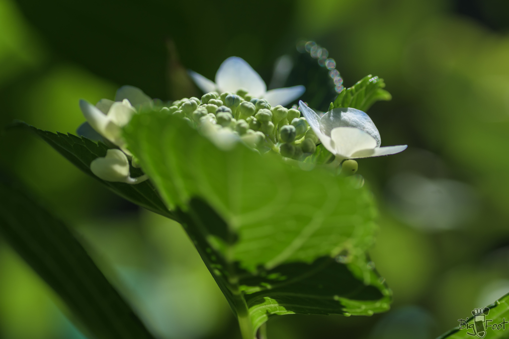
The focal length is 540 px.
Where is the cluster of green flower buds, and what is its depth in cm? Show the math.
Location: (249, 122)
Opposite edges: (174, 102), (318, 141)
Size in pixels = sqrt((318 - 174)^2 + (141 - 102)^2) = 149 px
True size ≈ 4.3 cm
Depth = focal length * true size / size in pixels = 540 * 4.3 / 149 = 15.6 cm
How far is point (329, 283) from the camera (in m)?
0.132
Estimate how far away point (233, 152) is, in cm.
10.6
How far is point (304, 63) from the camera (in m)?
0.221
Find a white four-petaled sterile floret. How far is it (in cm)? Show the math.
Location: (245, 83)
Opposite edges: (188, 70), (300, 95)
Size in pixels = sqrt((300 - 188)^2 + (95 - 70)^2) = 115 px
True size ≈ 3.9 cm
Depth = focal length * true size / size in pixels = 540 * 3.9 / 115 = 18.3 cm
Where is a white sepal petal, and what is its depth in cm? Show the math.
Location: (348, 122)
Opposite edges: (321, 117), (378, 129)
Size in pixels = sqrt((378 - 321)^2 + (129 - 117)^2) = 58 px
True size ≈ 1.6 cm
Depth = focal length * true size / size in pixels = 540 * 1.6 / 58 = 14.9 cm
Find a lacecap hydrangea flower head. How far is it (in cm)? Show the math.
Location: (235, 123)
Opposite edges: (83, 113), (406, 146)
Size in pixels = sqrt((406 - 83)^2 + (146 - 113)^2) = 325 px
True size ≈ 9.1 cm
Depth = focal length * true size / size in pixels = 540 * 9.1 / 325 = 15.1 cm
